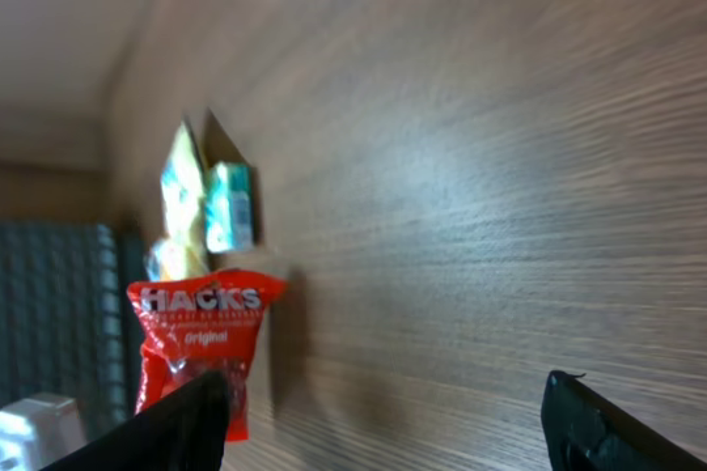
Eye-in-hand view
you're the gripper. is the packet at (199, 313) less than 100 millimeters from your fingertips? (yes/no)
no
